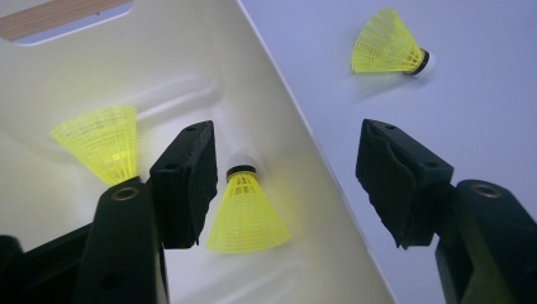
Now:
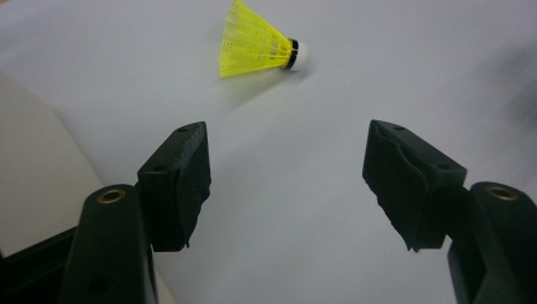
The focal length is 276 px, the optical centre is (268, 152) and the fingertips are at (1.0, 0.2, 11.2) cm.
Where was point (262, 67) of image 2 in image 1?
[391, 69]
